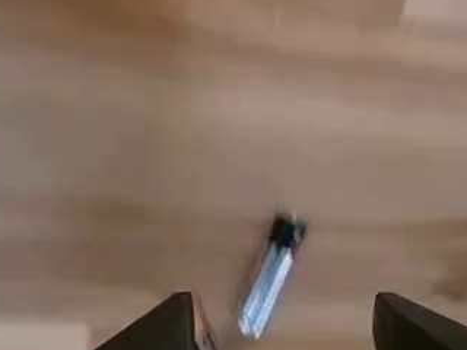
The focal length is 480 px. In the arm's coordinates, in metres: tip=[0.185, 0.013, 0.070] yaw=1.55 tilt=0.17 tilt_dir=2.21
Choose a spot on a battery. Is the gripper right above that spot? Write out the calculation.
Battery: at (267, 280)
Spot straight below the gripper: (245, 222)
Offset right in the picture: about 0.010 m
Offset up in the picture: about -0.025 m
Picture right, in the arm's axes = (cos(yaw), sin(yaw)) = (cos(1.55), sin(1.55)) = (0.021, 1.000)
Picture up, in the arm's axes = (-sin(yaw), cos(yaw)) = (-1.000, 0.021)
Move = offset right * picture right + offset up * picture up = 0.010 * (0.021, 1.000) + (-0.025) * (-1.000, 0.021) = (0.025, 0.009) m
New position = tip + move = (0.185, 0.013) + (0.025, 0.009) = (0.210, 0.022) m
Length of the move = sqrt(0.025^2 + 0.009^2) = 0.027 m
Lined up (within 0.02 m)? 0.027 >= 0.02, so no
